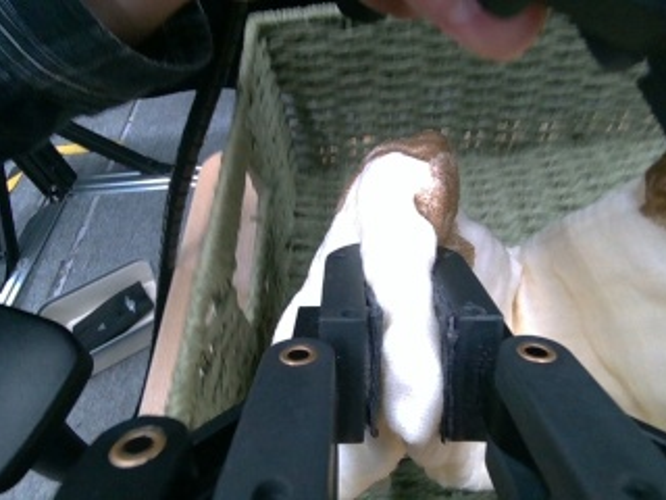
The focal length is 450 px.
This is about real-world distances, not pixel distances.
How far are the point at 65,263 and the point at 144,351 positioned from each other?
36.9cm

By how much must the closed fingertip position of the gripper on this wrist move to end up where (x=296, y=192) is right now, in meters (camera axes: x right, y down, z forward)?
(-0.039, -0.047, 0.213)

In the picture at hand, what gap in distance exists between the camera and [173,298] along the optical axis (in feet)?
0.95

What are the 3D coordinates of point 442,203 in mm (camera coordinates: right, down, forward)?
(24, -10, 99)

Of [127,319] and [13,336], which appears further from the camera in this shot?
[127,319]

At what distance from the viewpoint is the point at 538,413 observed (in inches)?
2.08

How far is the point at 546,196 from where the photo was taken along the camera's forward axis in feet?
0.97

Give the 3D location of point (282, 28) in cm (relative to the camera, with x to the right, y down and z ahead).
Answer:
(-2.9, -12.6, 25.7)

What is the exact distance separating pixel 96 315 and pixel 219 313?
1.00m

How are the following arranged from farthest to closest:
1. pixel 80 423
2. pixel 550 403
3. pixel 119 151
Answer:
1. pixel 119 151
2. pixel 80 423
3. pixel 550 403

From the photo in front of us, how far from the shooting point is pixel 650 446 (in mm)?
47

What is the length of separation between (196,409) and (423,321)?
0.09 meters

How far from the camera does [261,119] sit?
0.792 feet

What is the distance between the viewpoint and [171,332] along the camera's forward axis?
27.5 centimetres

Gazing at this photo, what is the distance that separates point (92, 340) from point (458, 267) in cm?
106.6

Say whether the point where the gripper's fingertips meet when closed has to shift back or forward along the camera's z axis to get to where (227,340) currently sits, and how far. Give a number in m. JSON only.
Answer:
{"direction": "forward", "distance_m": 0.051}

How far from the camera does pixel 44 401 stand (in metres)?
0.23

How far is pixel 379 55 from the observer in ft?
0.89

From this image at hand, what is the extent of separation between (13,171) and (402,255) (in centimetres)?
165.7

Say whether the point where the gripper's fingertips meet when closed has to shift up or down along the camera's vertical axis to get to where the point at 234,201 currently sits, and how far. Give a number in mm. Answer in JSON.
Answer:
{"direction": "up", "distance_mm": 26}

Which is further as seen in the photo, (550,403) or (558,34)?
(558,34)

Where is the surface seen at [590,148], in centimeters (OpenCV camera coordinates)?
(18.5, -7.3, 31.6)

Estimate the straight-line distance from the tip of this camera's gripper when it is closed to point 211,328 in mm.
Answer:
70

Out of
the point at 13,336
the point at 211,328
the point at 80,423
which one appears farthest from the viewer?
the point at 80,423

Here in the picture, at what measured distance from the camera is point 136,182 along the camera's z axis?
1.32 m

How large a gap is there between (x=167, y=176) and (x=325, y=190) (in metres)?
1.11

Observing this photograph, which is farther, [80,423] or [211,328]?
[80,423]
